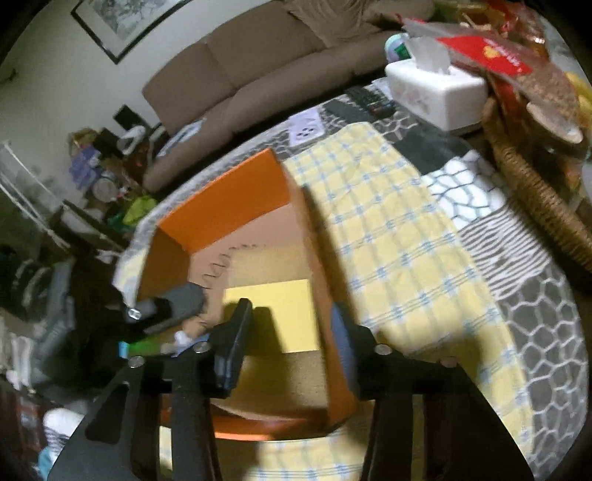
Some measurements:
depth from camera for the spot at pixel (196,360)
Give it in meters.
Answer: 0.069 meters
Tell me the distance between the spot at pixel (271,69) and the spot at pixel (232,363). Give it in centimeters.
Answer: 153.4 centimeters
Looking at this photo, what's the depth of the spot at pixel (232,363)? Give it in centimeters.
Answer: 7.3 centimeters
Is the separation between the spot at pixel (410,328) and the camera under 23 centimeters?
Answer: Yes
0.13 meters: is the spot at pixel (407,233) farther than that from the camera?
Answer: Yes
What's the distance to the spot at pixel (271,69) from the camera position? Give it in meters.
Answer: 1.097 meters
